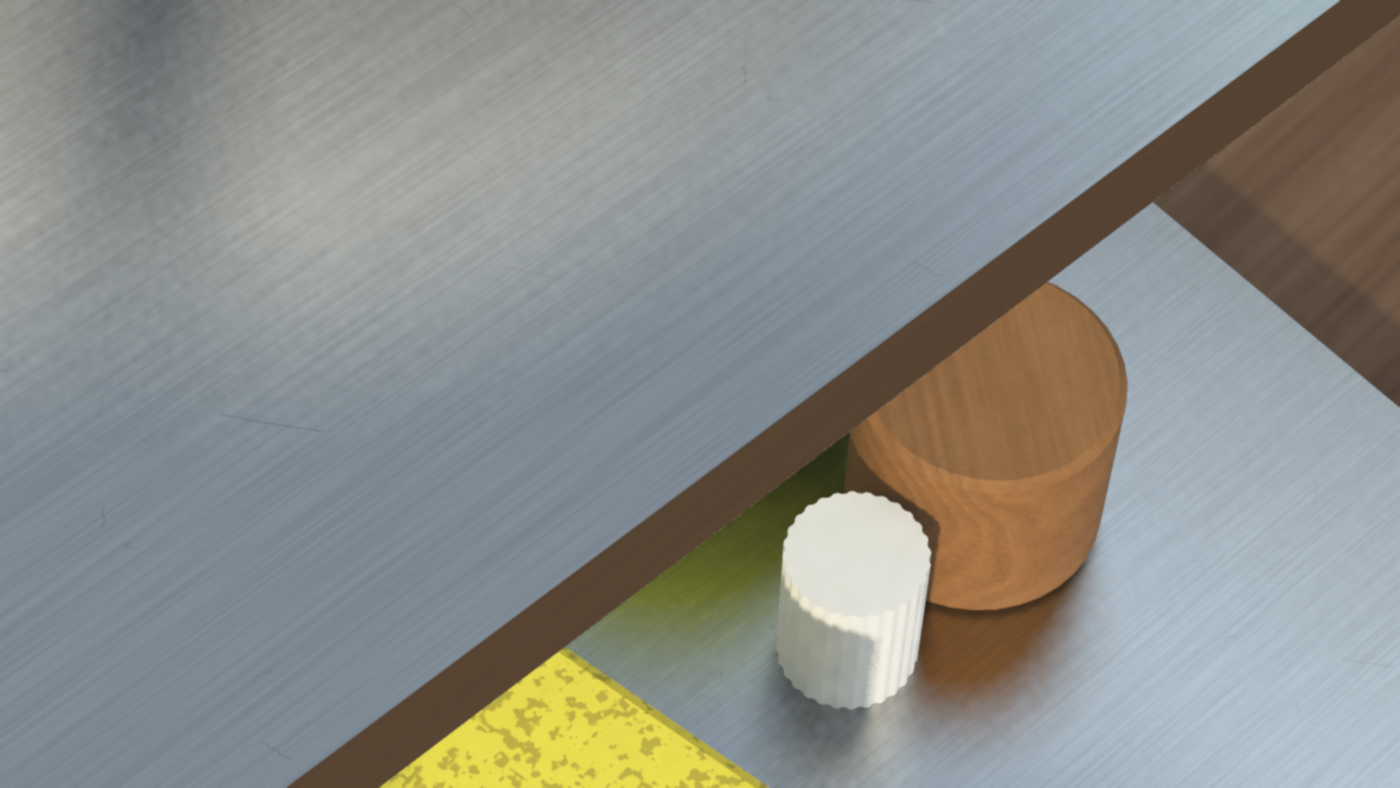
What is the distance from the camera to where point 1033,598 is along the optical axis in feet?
1.598

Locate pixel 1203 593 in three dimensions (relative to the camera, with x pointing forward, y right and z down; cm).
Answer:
(49.0, 7.1, 2.8)

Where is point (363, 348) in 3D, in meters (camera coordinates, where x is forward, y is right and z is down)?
(0.233, -0.023, -0.003)

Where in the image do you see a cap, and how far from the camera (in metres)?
(852, 599), 0.459 metres

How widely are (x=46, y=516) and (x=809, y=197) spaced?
5.7 centimetres

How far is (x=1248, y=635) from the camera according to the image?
48.6cm

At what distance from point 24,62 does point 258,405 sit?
0.035 meters

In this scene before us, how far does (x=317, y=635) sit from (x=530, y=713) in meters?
0.216

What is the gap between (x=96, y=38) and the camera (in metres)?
0.248

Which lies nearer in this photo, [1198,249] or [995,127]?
[995,127]

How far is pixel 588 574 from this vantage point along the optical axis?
226 mm

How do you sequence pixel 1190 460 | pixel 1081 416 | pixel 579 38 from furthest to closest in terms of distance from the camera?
pixel 1190 460, pixel 1081 416, pixel 579 38

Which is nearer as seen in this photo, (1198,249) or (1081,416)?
(1081,416)

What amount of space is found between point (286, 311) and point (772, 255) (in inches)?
1.31

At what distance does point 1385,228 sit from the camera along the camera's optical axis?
0.537 metres

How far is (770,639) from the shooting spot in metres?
0.484

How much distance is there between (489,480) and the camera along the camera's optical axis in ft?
0.747

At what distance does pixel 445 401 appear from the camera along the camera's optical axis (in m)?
0.231
